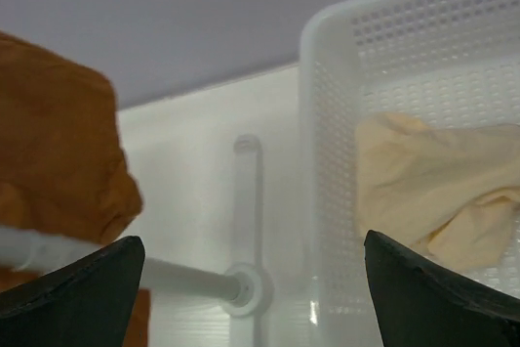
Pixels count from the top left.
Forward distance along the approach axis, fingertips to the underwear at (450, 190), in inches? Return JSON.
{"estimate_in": 5.5}
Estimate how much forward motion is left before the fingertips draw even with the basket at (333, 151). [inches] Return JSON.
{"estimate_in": 7.4}
